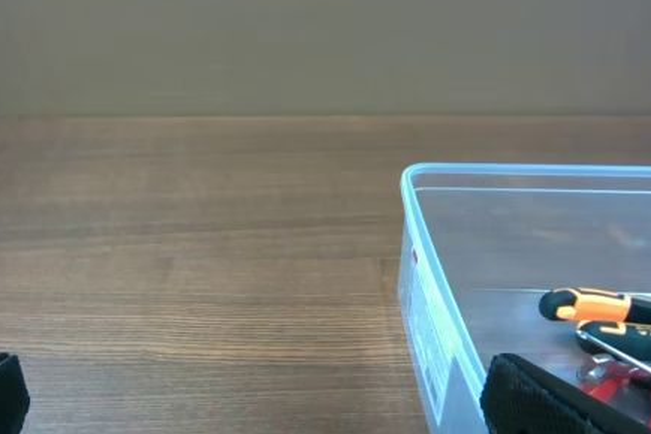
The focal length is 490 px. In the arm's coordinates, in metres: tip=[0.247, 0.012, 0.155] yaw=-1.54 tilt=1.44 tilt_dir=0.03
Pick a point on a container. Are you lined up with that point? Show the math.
Container: pixel (521, 231)
Spot straight below the gripper: below the image
Error right in the image ≈ 0.172 m
Error up in the image ≈ 0.196 m
Image right, in the arm's axes = (cos(yaw), sin(yaw)) = (cos(-1.54), sin(-1.54)) = (0.031, -1.000)
Image up, in the arm's axes = (-sin(yaw), cos(yaw)) = (1.000, 0.031)
Move = error right · image right + error up · image up = 0.172 · (0.031, -1.000) + 0.196 · (1.000, 0.031) = (0.201, -0.166) m
Goal = tip + move = (0.247, 0.012) + (0.201, -0.166) = (0.448, -0.154) m
Length of the move = √(0.201² + (-0.166)²) = 0.261 m
Lined up (within 0.02 m)? 0.261 ≥ 0.02, so no
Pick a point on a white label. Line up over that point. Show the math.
White label: pixel (431, 324)
Spot straight below the gripper: below the image
Error right in the image ≈ 0.083 m
Error up in the image ≈ 0.103 m
Image right, in the arm's axes = (cos(yaw), sin(yaw)) = (cos(-1.54), sin(-1.54)) = (0.031, -1.000)
Image up, in the arm's axes = (-sin(yaw), cos(yaw)) = (1.000, 0.031)
Move = error right · image right + error up · image up = 0.083 · (0.031, -1.000) + 0.103 · (1.000, 0.031) = (0.106, -0.080) m
Goal = tip + move = (0.247, 0.012) + (0.106, -0.080) = (0.353, -0.068) m
Length of the move = √(0.106² + (-0.080)²) = 0.133 m
Lined up to begin with (within 0.02 m)? 0.133 ≥ 0.02, so no
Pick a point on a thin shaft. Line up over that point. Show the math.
Thin shaft: pixel (641, 365)
Spot straight below the gripper: below the image
Error right in the image ≈ 0.206 m
Error up in the image ≈ 0.110 m
Image right, in the arm's axes = (cos(yaw), sin(yaw)) = (cos(-1.54), sin(-1.54)) = (0.031, -1.000)
Image up, in the arm's axes = (-sin(yaw), cos(yaw)) = (1.000, 0.031)
Move = error right · image right + error up · image up = 0.206 · (0.031, -1.000) + 0.110 · (1.000, 0.031) = (0.116, -0.203) m
Goal = tip + move = (0.247, 0.012) + (0.116, -0.203) = (0.363, -0.191) m
Length of the move = √(0.116² + (-0.203)²) = 0.234 m
Lined up to begin with (within 0.02 m)? 0.234 ≥ 0.02, so no
